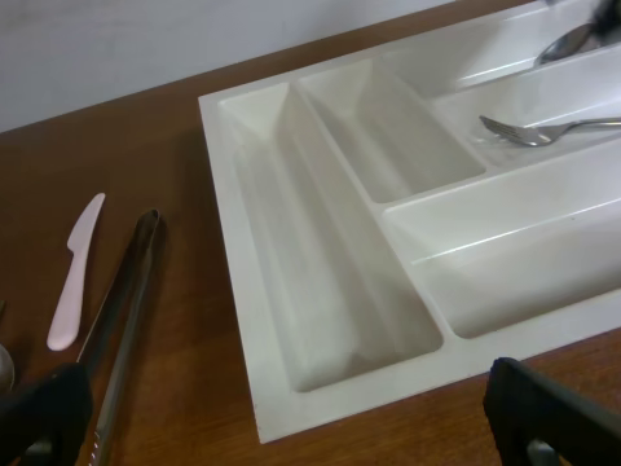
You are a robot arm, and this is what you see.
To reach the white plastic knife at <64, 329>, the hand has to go left.
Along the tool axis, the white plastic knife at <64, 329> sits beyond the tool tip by 16.2 cm.
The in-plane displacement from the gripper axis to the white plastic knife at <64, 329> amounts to 15.9 cm to the left and 11.6 cm down.
